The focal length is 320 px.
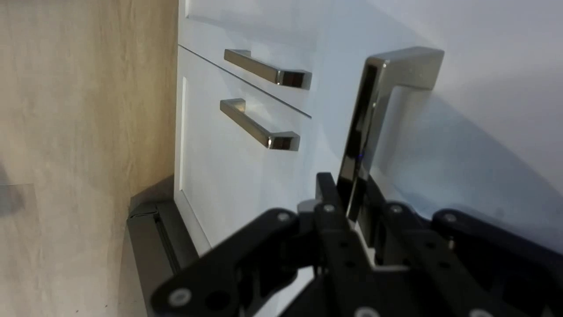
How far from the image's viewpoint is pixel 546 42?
127 mm

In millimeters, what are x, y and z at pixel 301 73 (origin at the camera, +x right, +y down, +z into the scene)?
(15, -71, 268)

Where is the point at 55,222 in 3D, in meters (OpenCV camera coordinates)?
(-0.569, 0.157, 0.806)

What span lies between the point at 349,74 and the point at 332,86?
0.021 meters

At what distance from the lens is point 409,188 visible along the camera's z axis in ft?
0.602

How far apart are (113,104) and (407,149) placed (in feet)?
2.480

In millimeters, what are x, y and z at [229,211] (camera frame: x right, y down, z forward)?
(-81, 79, 483)

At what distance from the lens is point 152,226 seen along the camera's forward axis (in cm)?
79.8

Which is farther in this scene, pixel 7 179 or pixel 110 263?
pixel 110 263

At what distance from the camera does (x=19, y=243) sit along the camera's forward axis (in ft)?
2.570

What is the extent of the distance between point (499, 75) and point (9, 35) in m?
0.812

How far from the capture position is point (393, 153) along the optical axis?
0.632 feet

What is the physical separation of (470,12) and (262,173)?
258mm

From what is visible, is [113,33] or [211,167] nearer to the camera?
[211,167]

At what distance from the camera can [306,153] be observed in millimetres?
284

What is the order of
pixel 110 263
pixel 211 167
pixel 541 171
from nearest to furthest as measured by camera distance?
pixel 541 171 < pixel 211 167 < pixel 110 263

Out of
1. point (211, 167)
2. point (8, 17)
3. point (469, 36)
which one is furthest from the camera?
point (8, 17)

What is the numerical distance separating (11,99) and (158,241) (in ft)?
1.381

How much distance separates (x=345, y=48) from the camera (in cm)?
22.9

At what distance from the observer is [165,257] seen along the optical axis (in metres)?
0.708

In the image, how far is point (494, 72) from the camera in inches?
5.60

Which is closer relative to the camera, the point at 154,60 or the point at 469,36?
the point at 469,36

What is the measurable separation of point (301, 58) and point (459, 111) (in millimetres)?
155
